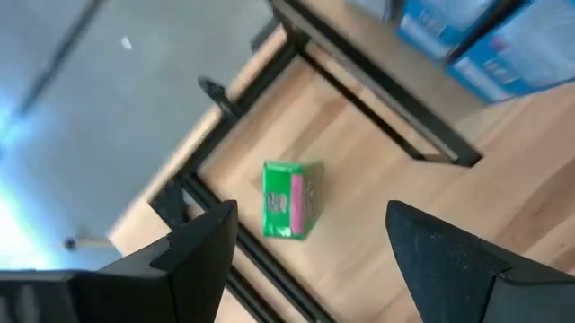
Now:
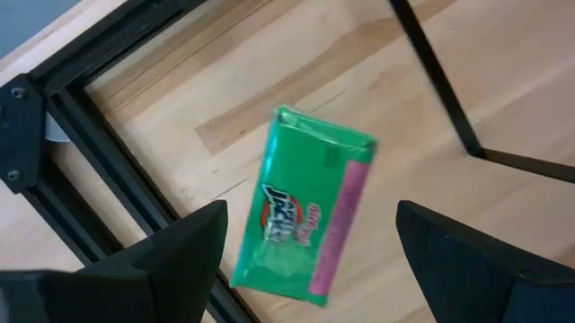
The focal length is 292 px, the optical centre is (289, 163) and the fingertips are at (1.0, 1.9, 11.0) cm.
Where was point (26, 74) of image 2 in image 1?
[173, 173]
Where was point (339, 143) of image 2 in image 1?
[286, 169]
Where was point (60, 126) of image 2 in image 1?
[190, 195]
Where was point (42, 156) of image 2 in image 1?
[182, 212]
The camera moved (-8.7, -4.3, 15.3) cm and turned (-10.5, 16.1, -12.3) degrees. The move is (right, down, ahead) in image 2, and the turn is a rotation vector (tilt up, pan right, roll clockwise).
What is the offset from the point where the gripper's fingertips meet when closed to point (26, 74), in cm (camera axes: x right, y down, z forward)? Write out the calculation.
Match in image 1: (173, 173)
Lens distortion: too large to triangulate
Depth ≈ 19.4 cm
Right of the camera ≈ -17.7 cm
Down from the camera ≈ -6.1 cm
Offset = (right, down, depth) − fingertips = (-17.7, -6.1, 19.4) − (1.0, 1.9, 11.0) = (-18.7, -8.0, 8.4) cm
Between the fingers? no
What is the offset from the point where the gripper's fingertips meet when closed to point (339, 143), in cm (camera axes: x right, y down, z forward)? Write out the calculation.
Match in image 1: (286, 169)
Lens distortion: small
With the camera's turn undone = (286, 169) rotated by (10.5, -16.1, 12.3) degrees = (206, 104)
Parallax in x = 206 − 339 = -133 px
Pixels from centre = 206 − 289 = -83 px
Depth = (focal length × move right − pixels from centre × move ahead) / parallax = (292 × (-8.7) − (-83) × 15.3) / (-133) = (-2540.4 − (-1269.9)) / (-133) = -1270.5 / (-133) = 9.6 cm
Right of the camera = (x − centre x) × depth / focal length = (339 − 289) × 9.6 / 292 = 1.6 cm
Down from the camera = (y − centre y) × depth / focal length = (143 − 163) × 9.6 / 292 = -0.7 cm
Offset = (right, down, depth) − fingertips = (1.6, -0.7, 9.6) − (1.0, 1.9, 11.0) = (0.6, -2.6, -1.4) cm
Between the fingers? no
